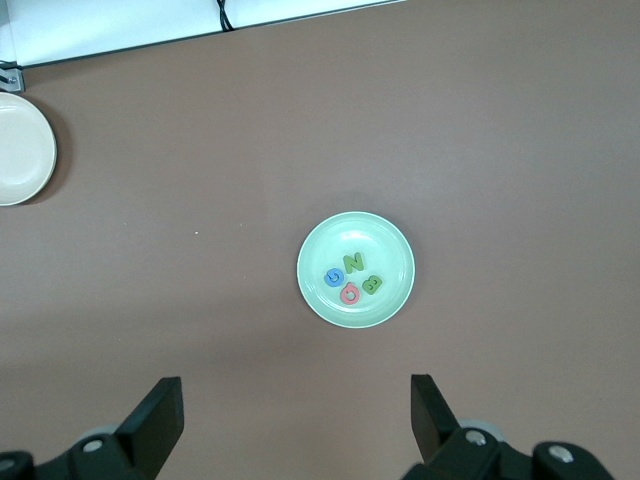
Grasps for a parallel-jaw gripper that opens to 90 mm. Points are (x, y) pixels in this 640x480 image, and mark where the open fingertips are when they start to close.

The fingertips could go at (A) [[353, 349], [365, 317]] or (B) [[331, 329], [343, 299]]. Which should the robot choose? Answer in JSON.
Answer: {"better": "B", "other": "finger_hits_object"}

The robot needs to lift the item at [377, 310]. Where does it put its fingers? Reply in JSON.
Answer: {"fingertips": [[294, 283], [318, 278]]}

